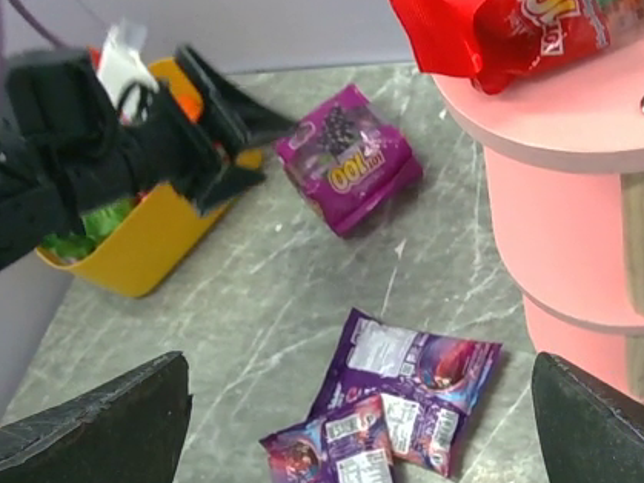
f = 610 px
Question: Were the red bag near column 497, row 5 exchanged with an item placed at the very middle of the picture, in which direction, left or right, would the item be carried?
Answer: Right.

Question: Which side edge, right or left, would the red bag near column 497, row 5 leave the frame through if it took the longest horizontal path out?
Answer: Left.

